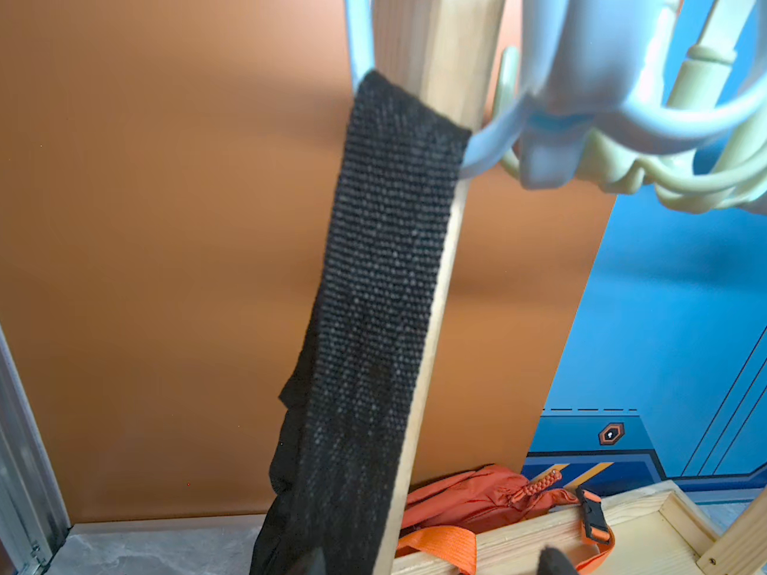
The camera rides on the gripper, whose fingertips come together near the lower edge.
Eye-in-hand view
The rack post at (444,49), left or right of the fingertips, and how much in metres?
0.002 metres right
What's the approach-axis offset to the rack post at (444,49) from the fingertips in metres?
0.036 metres
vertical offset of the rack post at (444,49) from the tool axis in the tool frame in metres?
0.102 metres up
